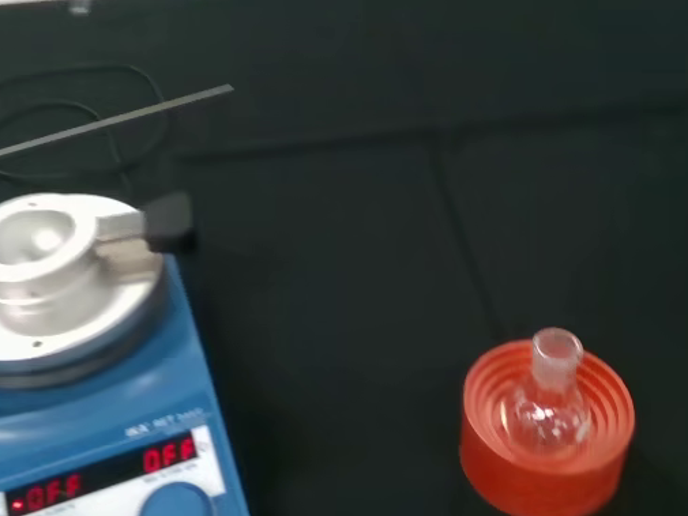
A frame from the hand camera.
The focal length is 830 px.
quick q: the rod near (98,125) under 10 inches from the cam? no
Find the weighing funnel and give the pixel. no weighing funnel visible
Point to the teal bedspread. no teal bedspread in view
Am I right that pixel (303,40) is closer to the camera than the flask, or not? no
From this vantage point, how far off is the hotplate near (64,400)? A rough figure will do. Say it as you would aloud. nineteen inches
